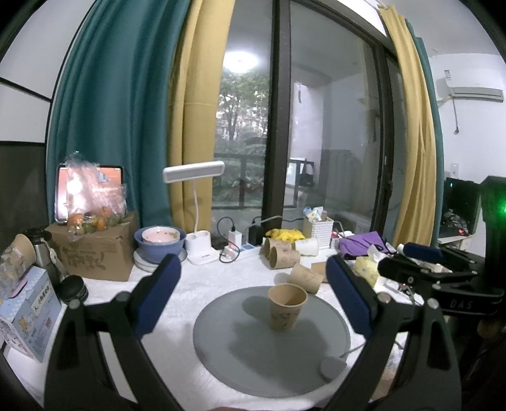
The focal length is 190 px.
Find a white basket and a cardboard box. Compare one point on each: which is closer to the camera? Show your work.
White basket: at (320, 230), depth ≈ 70.5 cm
Cardboard box: at (102, 254), depth ≈ 36.5 cm
Comparison: 36.5 < 70.5
Closer: cardboard box
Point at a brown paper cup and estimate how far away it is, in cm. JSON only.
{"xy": [301, 276], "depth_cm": 45.0}
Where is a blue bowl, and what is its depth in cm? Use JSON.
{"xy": [153, 253], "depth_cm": 48.1}
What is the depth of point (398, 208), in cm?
113.8
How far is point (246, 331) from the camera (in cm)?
32.1
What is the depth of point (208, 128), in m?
0.54
